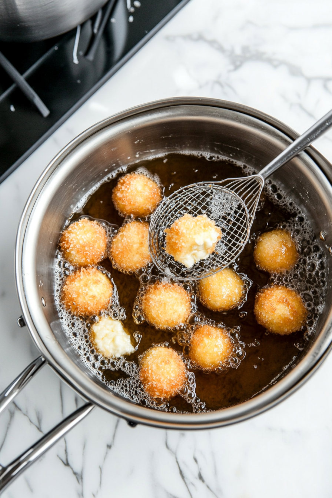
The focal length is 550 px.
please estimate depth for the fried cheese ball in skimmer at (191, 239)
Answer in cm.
38.7 cm
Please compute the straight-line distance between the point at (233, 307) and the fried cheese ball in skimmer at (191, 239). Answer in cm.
7.6 cm
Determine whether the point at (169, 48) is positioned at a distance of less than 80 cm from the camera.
Yes
